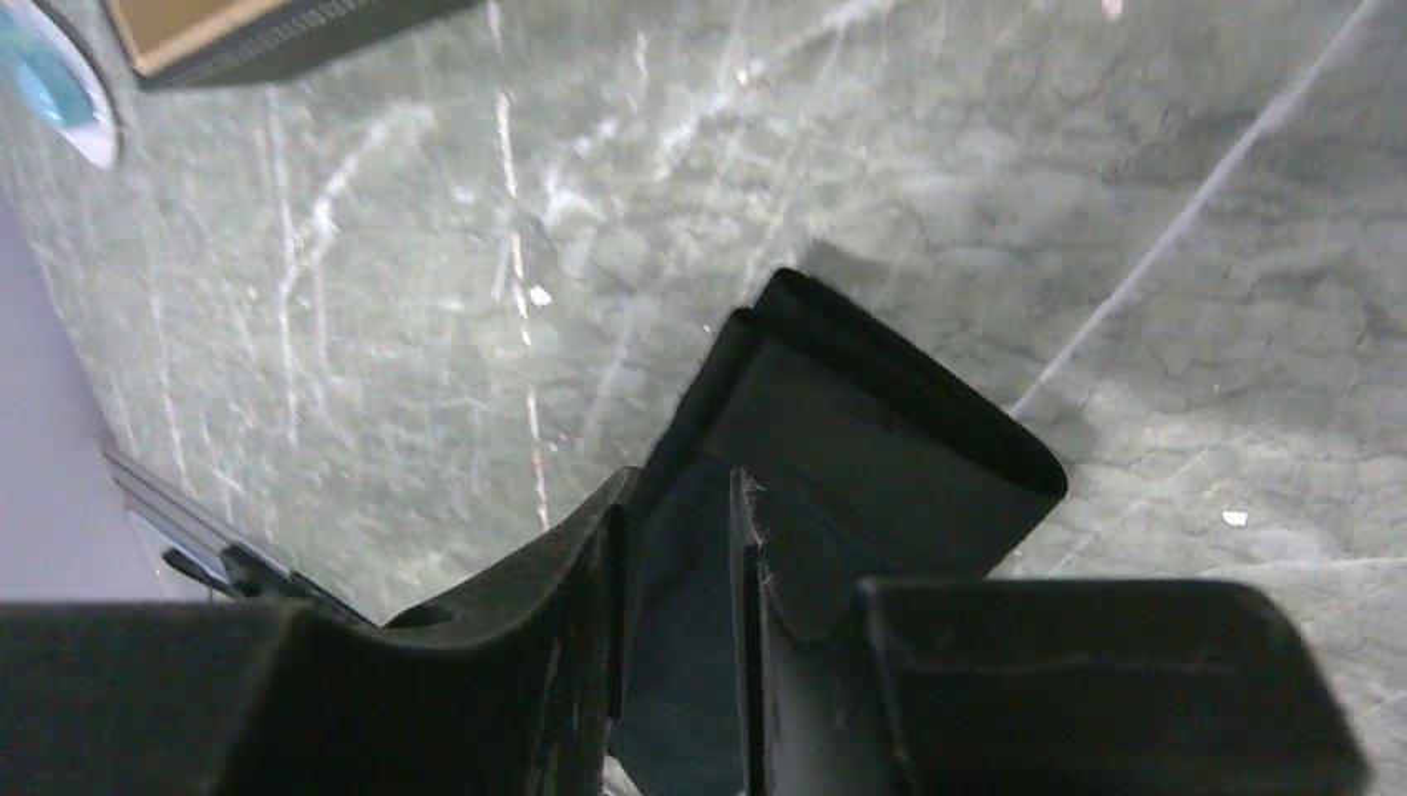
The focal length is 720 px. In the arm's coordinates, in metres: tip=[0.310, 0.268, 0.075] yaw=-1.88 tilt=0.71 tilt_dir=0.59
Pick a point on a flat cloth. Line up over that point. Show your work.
Flat cloth: pixel (880, 431)
Where the gripper would land: (823, 381)
Error right in the image ≈ 0.017 m
Error up in the image ≈ -0.010 m
Image right, in the arm's axes = (cos(yaw), sin(yaw)) = (cos(-1.88), sin(-1.88)) = (-0.304, -0.953)
Image up, in the arm's axes = (-sin(yaw), cos(yaw)) = (0.953, -0.304)
Move = error right * image right + error up * image up = 0.017 * (-0.304, -0.953) + (-0.010) * (0.953, -0.304) = (-0.015, -0.013) m
Goal = tip + move = (0.310, 0.268) + (-0.015, -0.013) = (0.295, 0.255) m
Distance to move = sqrt((-0.015)^2 + (-0.013)^2) = 0.01985 m
Lined up before moving (within 0.02 m)? 0.01985 < 0.02, so yes
